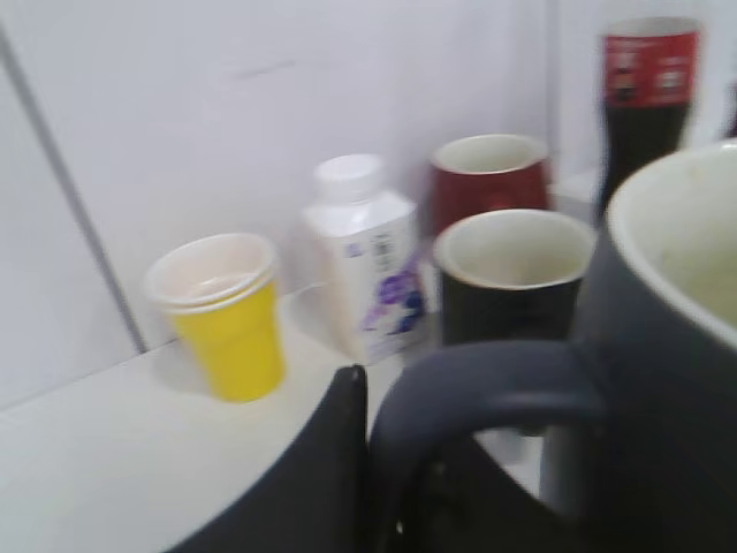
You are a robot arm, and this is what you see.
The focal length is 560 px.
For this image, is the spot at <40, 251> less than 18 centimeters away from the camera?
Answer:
nope
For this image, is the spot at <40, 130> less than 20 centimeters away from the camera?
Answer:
nope
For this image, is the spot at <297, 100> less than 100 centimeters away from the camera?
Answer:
yep
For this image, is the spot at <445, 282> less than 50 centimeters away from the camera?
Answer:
yep
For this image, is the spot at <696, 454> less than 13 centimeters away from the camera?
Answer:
yep
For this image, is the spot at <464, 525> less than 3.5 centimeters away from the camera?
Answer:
nope
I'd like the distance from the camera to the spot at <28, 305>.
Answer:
~36.5 centimeters
